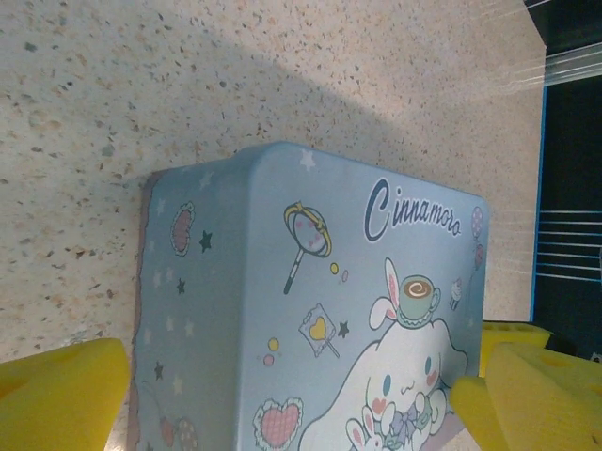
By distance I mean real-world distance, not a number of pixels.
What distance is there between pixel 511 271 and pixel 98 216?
0.527 metres

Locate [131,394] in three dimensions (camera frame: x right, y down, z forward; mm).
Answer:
(-67, 67, 144)

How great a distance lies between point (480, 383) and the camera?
16.3 centimetres

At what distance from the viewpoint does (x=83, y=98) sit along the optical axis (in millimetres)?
131

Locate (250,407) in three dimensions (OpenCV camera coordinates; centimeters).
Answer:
(-1.3, 4.7, 9.5)

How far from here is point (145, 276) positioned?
0.464ft

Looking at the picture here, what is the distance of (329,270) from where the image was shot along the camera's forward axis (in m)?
0.114

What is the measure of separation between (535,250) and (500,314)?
0.228 meters

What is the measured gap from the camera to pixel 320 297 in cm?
11.1

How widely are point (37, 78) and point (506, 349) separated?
16.2 cm

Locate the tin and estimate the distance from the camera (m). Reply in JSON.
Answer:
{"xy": [310, 281], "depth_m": 0.108}

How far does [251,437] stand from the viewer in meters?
0.095

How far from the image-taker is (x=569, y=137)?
63.0 cm

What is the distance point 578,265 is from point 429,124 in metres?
0.471

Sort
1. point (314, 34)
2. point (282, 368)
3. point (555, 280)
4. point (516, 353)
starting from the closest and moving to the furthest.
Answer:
1. point (516, 353)
2. point (282, 368)
3. point (314, 34)
4. point (555, 280)

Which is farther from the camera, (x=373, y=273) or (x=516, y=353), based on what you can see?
(x=373, y=273)

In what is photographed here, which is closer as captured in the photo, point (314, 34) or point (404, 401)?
point (404, 401)

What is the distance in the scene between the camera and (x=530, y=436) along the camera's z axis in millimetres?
77
